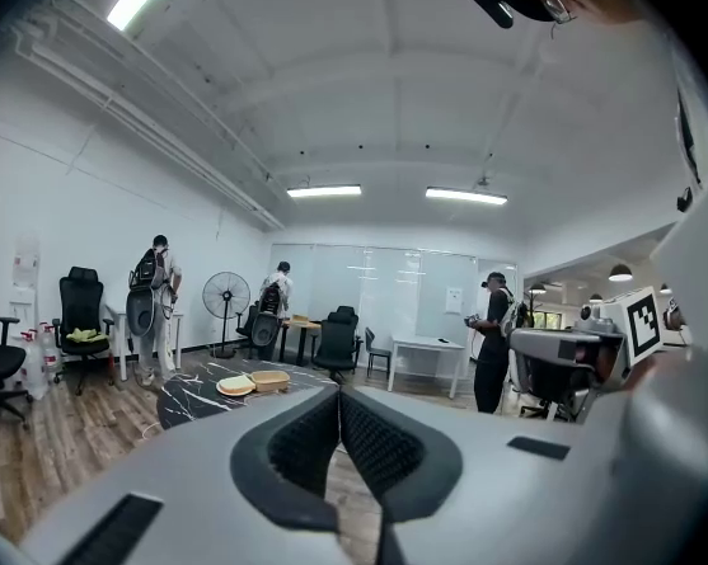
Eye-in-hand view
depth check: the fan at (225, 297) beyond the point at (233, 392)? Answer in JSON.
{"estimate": true}

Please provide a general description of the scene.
The photo shows a bright indoor workspace with white walls, a wood-patterned floor and ceiling lights, seen from behind a gripper. Several people stand around the room among office chairs and tables. A dark round table with white veining stands just beyond the gripper, with items resting on top of it.

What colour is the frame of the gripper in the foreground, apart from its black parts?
Light grey

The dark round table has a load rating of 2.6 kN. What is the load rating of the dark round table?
The load rating of the dark round table is 2.6 kN.

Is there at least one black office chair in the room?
Yes, there is at least one black office chair in the room.

